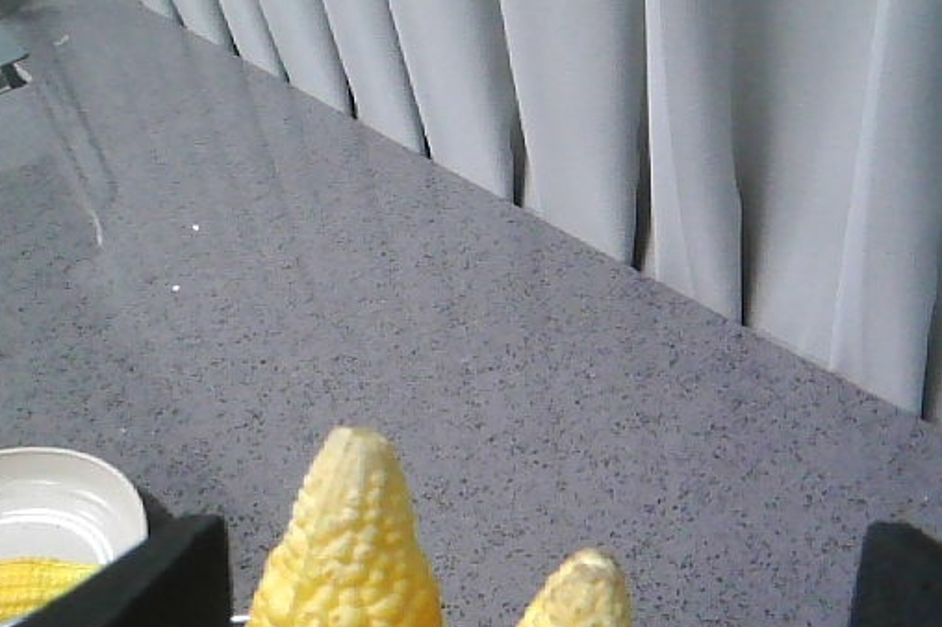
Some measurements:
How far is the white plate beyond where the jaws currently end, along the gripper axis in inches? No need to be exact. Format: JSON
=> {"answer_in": 13}
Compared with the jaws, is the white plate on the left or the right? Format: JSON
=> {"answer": "left"}
